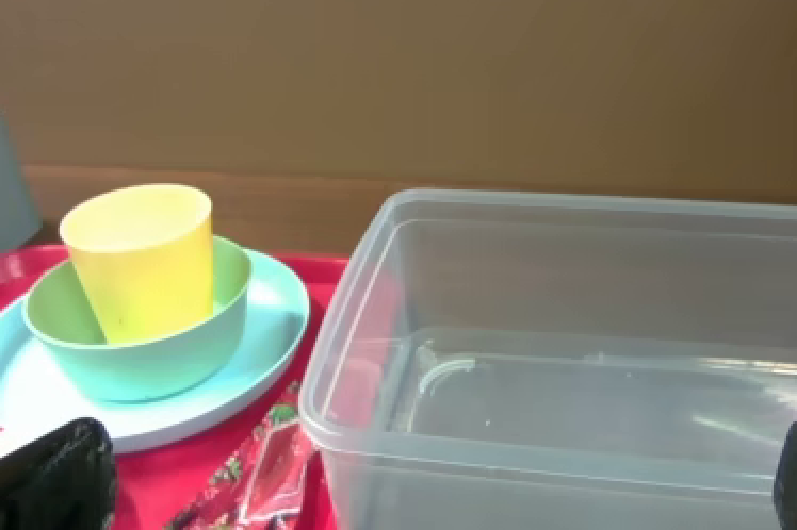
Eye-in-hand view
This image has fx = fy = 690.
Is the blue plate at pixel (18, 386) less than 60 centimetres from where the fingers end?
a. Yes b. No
a

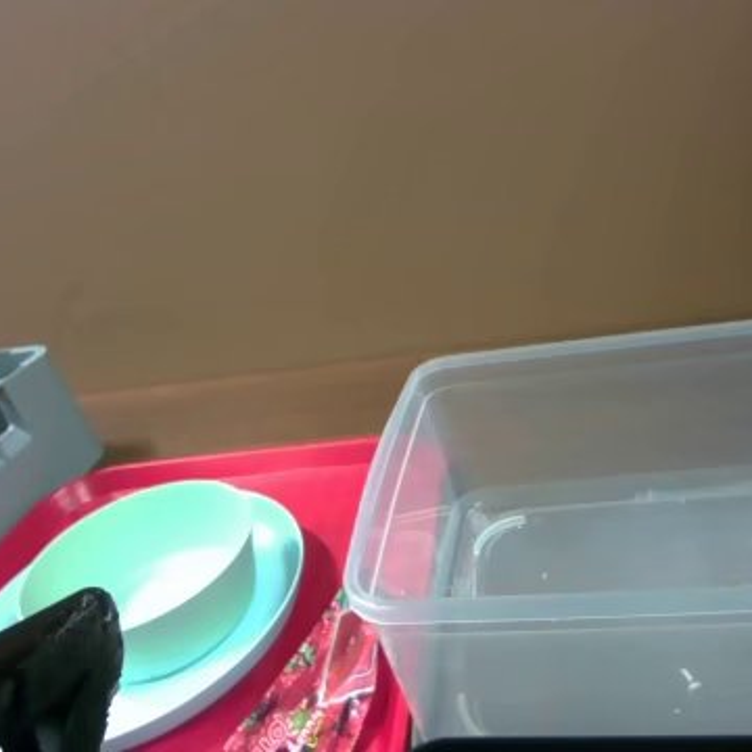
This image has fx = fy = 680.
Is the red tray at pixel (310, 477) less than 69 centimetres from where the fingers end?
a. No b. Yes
b

